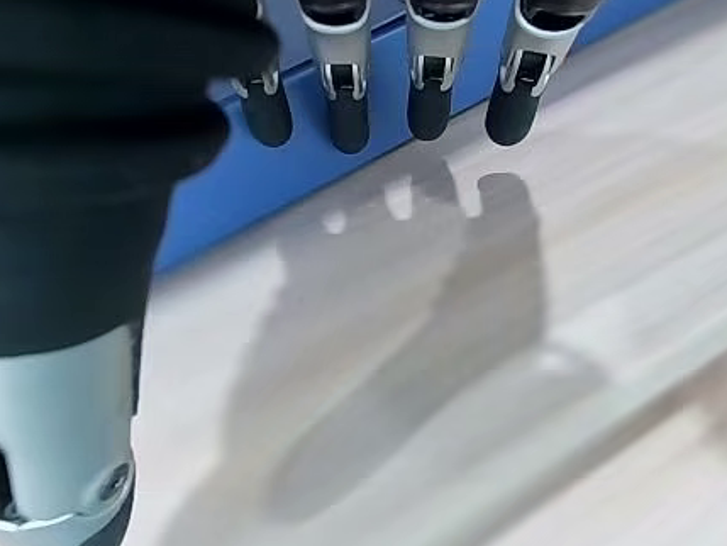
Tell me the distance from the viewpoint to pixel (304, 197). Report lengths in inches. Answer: roughly 8 in
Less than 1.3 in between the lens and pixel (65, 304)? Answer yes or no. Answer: no
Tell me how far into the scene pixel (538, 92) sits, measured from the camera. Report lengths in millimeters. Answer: roughly 155 mm
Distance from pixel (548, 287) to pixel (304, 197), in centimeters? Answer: roughly 10 cm
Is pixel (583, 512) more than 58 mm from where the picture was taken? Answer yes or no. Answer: yes
